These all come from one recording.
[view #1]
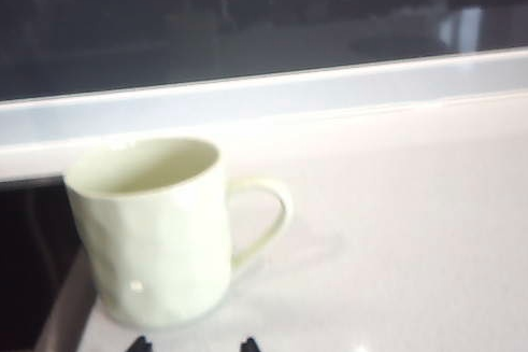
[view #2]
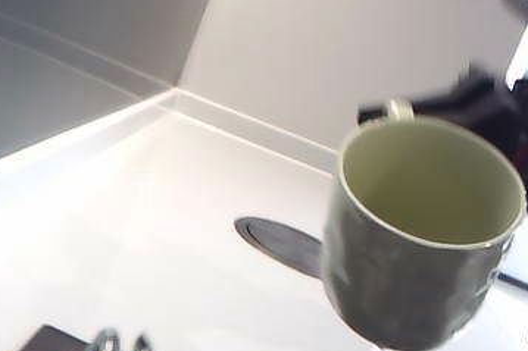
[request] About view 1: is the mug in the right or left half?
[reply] Left.
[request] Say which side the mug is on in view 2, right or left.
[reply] Right.
